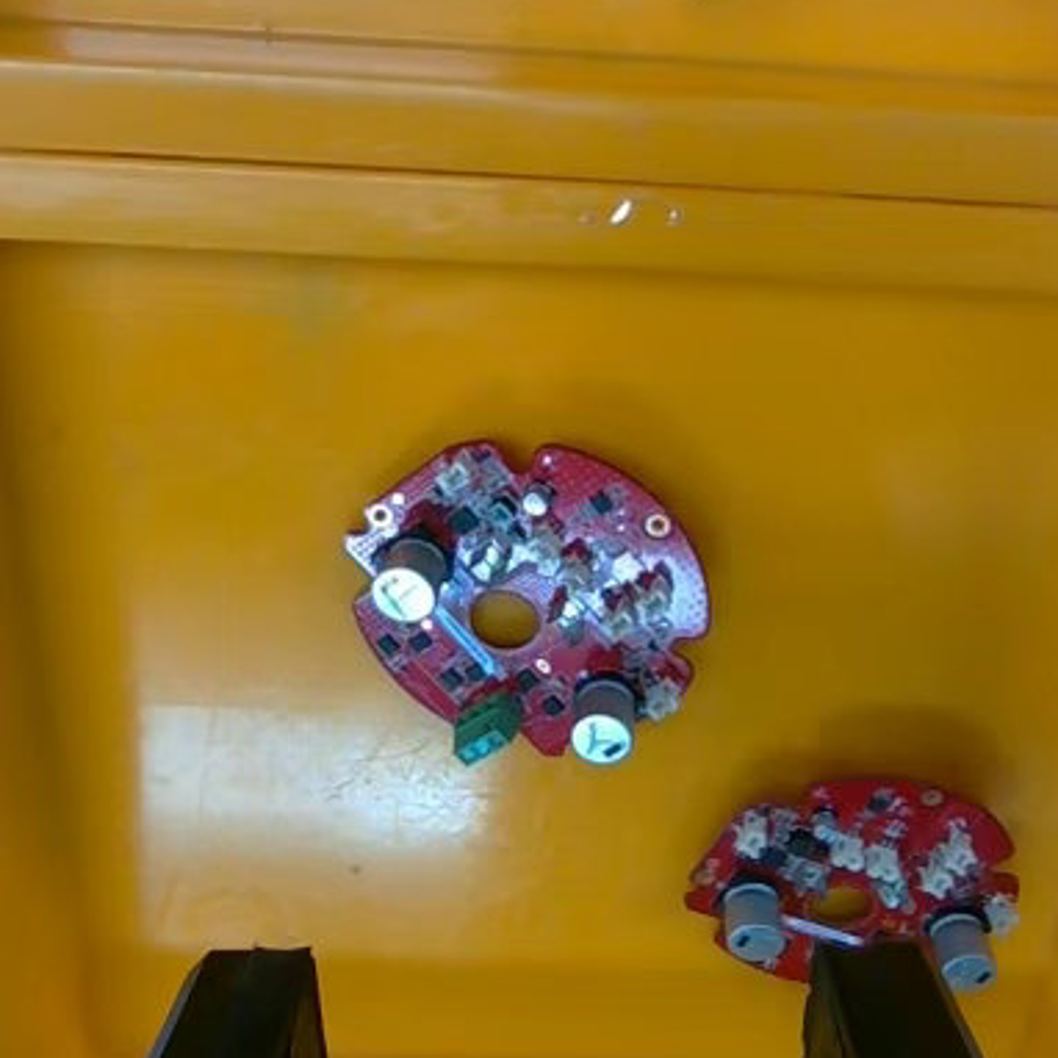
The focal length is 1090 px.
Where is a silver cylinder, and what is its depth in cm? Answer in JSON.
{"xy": [751, 920], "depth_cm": 30.6}
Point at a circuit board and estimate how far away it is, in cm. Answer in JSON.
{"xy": [599, 577], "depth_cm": 27.2}
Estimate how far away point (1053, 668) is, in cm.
29.9
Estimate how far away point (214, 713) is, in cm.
30.2
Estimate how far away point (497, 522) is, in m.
0.27
